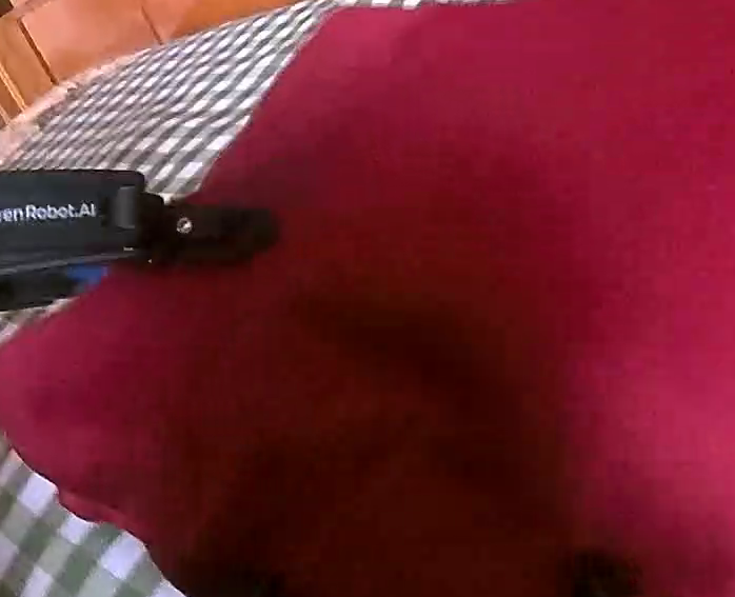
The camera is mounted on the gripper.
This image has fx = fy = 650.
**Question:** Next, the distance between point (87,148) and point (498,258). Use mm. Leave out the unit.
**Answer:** 456

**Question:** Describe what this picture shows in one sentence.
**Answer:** A black robot arm or gripper part reaches in from the left over a large red cloth lying on a checked cloth, with an orange-brown surface in the top left corner.

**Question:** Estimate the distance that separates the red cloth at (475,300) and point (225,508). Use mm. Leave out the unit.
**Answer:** 74

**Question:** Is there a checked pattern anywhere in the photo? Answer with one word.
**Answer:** Yes

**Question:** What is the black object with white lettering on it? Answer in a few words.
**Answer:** Part of a robot arm or gripper

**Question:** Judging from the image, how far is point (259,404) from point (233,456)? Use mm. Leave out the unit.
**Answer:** 13

